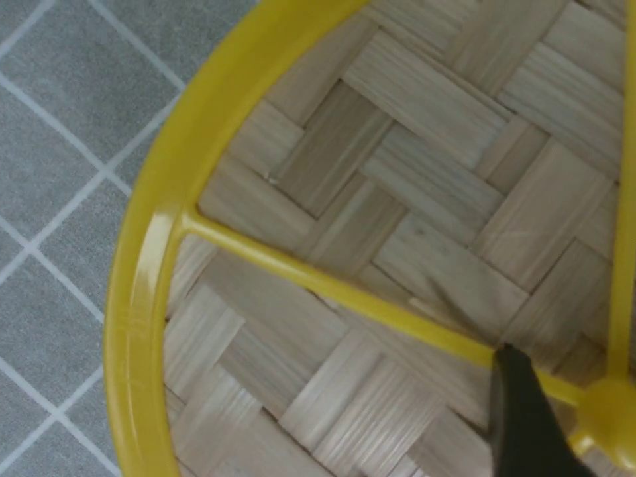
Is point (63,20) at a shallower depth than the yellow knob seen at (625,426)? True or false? False
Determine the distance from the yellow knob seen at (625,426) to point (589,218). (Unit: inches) About 1.7 inches
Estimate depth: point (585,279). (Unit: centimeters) About 12.7 centimeters
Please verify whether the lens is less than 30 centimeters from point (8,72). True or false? True
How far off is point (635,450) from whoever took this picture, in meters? About 0.105 meters
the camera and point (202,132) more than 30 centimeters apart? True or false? False
